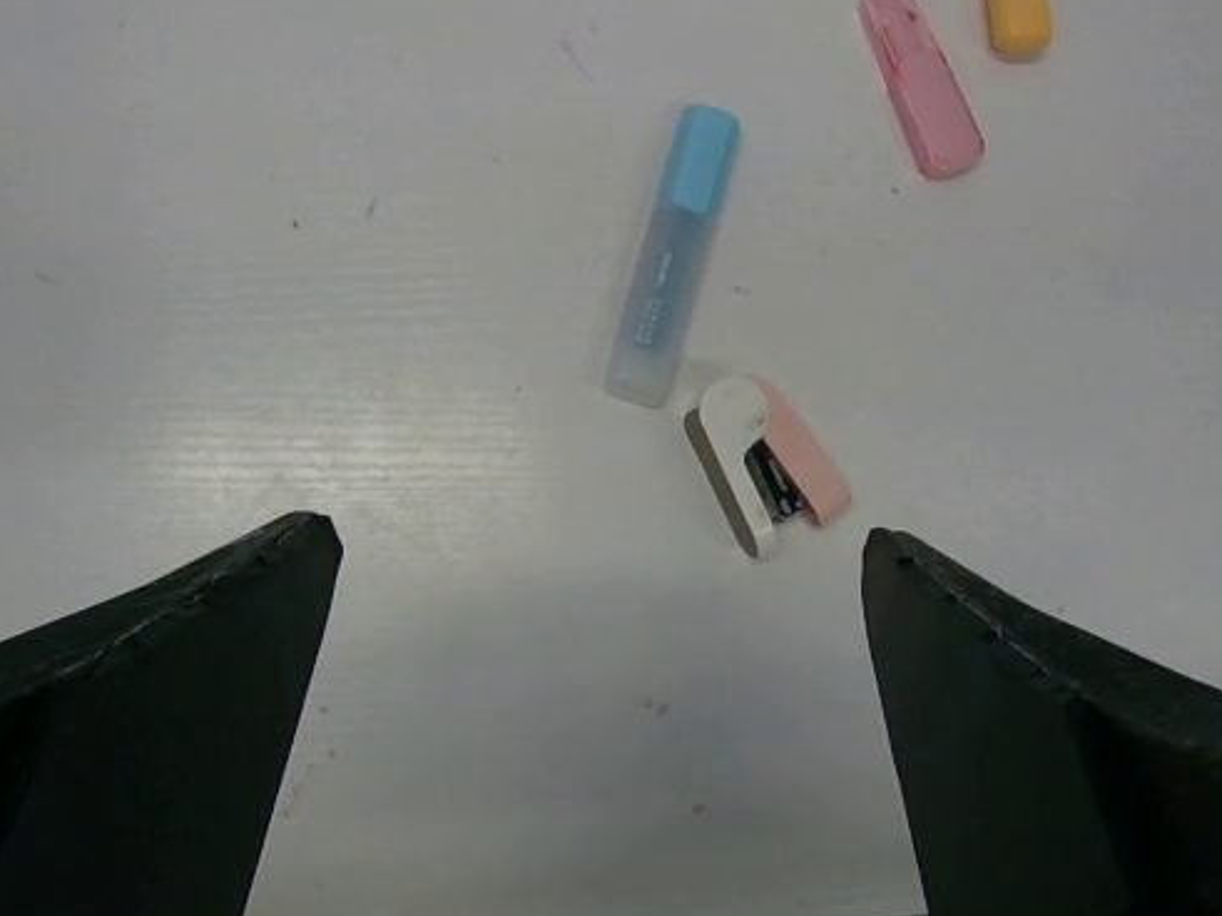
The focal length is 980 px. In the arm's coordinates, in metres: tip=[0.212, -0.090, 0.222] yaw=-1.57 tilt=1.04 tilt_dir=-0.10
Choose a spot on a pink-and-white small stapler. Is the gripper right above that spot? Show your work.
Pink-and-white small stapler: at (767, 469)
Where the gripper would land: (522, 566)
Gap right in the image: about 0.085 m
Gap up in the image: about 0.035 m
Image right, in the arm's axes = (cos(yaw), sin(yaw)) = (cos(-1.57), sin(-1.57)) = (0.001, -1.000)
Image up, in the arm's axes = (-sin(yaw), cos(yaw)) = (1.000, 0.001)
Move = gap right * image right + gap up * image up = 0.085 * (0.001, -1.000) + 0.035 * (1.000, 0.001) = (0.035, -0.085) m
Goal = tip + move = (0.212, -0.090) + (0.035, -0.085) = (0.247, -0.175) m
Distance to move = sqrt(0.035^2 + (-0.085)^2) = 0.092 m
Lined up (within 0.02 m)? 0.092 >= 0.02, so no
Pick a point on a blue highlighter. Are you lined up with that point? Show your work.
Blue highlighter: at (658, 314)
Where the gripper would land: (522, 566)
Gap right in the image: about 0.047 m
Gap up in the image: about 0.092 m
Image right, in the arm's axes = (cos(yaw), sin(yaw)) = (cos(-1.57), sin(-1.57)) = (0.001, -1.000)
Image up, in the arm's axes = (-sin(yaw), cos(yaw)) = (1.000, 0.001)
Move = gap right * image right + gap up * image up = 0.047 * (0.001, -1.000) + 0.092 * (1.000, 0.001) = (0.092, -0.047) m
Goal = tip + move = (0.212, -0.090) + (0.092, -0.047) = (0.304, -0.137) m
Distance to move = sqrt(0.092^2 + (-0.047)^2) = 0.103 m
Lined up (within 0.02 m)? 0.103 >= 0.02, so no
